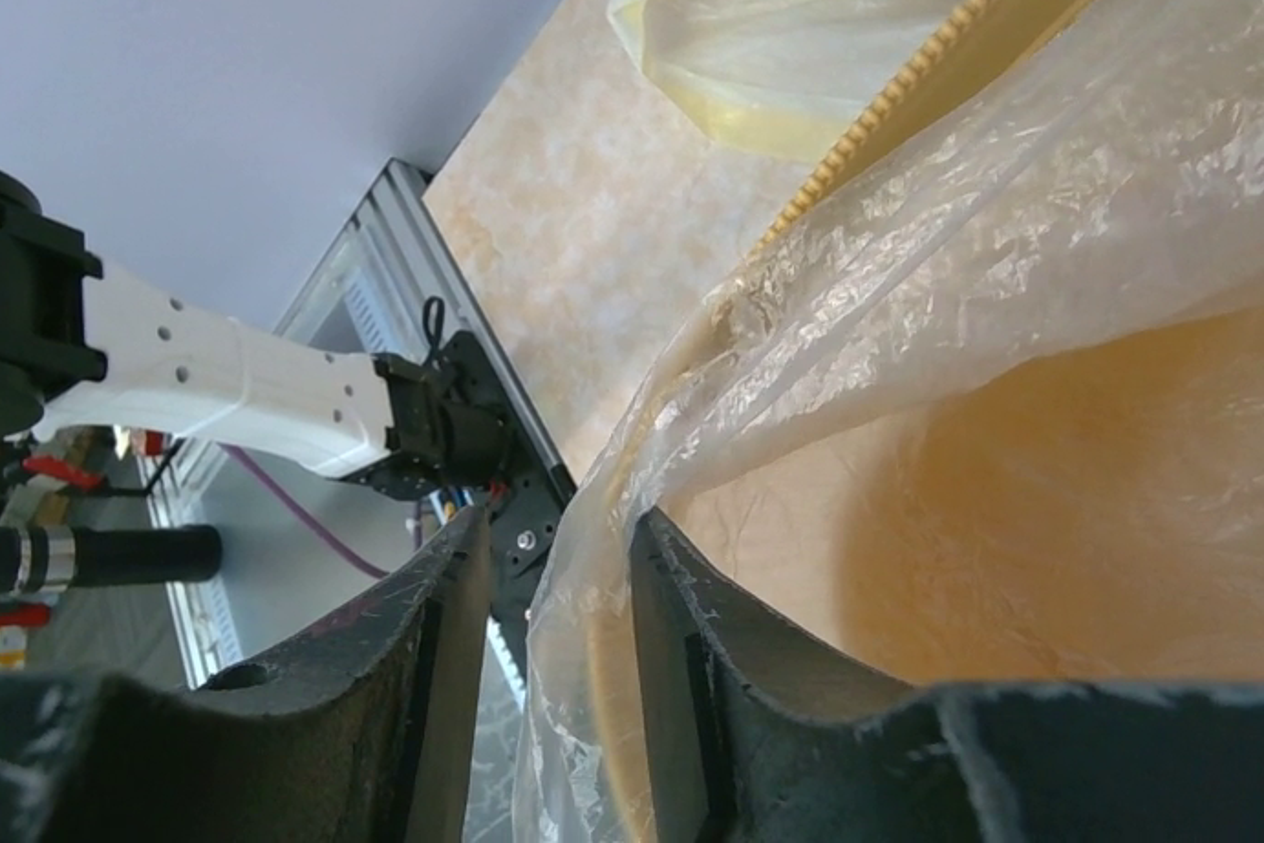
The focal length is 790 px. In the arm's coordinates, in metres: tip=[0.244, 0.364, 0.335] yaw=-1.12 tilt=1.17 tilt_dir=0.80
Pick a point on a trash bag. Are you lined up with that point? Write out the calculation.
Trash bag: pixel (986, 430)
Spot straight below the gripper: (971, 539)
Error right in the image ≈ 0.047 m
Error up in the image ≈ 0.030 m
Image right, in the arm's axes = (cos(yaw), sin(yaw)) = (cos(-1.12), sin(-1.12)) = (0.436, -0.900)
Image up, in the arm's axes = (-sin(yaw), cos(yaw)) = (0.900, 0.436)
Move = error right × image right + error up × image up = 0.047 × (0.436, -0.900) + 0.030 × (0.900, 0.436) = (0.047, -0.029) m
New position = tip + move = (0.244, 0.364) + (0.047, -0.029) = (0.291, 0.335) m
Length of the move = √(0.047² + (-0.029)²) = 0.055 m
Lined up (within 0.02 m)? 0.055 ≥ 0.02, so no
